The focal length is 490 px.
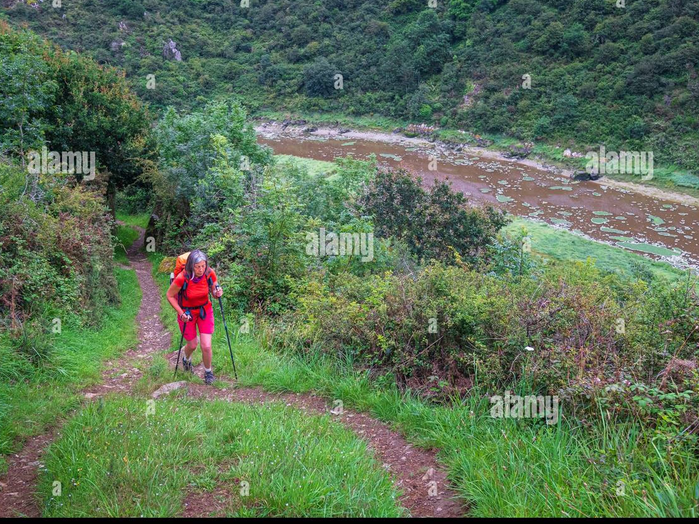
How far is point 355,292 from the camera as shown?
23.9 ft

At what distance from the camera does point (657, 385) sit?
13.1 feet

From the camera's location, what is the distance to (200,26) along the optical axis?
74.9 metres

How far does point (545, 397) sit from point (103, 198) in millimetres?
12432

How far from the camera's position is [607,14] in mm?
48970

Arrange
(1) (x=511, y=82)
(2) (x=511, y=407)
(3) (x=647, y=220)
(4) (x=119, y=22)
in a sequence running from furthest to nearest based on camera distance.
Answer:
(4) (x=119, y=22), (1) (x=511, y=82), (3) (x=647, y=220), (2) (x=511, y=407)

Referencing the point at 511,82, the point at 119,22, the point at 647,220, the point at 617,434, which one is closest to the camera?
the point at 617,434

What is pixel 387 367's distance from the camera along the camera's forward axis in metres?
5.68

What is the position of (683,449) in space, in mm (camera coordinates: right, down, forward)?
(2180, 1231, 3227)

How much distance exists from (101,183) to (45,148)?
4.04m

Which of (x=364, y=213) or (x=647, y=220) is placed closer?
(x=364, y=213)

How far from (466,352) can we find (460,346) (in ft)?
0.52

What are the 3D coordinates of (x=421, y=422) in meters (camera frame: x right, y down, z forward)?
(0.67, 1.50, 4.55)

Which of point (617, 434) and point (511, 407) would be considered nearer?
point (617, 434)

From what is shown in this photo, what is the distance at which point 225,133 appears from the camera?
17.5 m

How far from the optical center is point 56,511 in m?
3.13

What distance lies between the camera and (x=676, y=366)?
4.11m

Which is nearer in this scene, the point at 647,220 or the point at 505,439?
the point at 505,439

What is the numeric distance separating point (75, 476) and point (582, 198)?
108 feet

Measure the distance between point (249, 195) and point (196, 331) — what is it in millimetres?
7610

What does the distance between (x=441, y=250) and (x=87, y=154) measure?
13296 millimetres

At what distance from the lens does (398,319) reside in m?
5.94
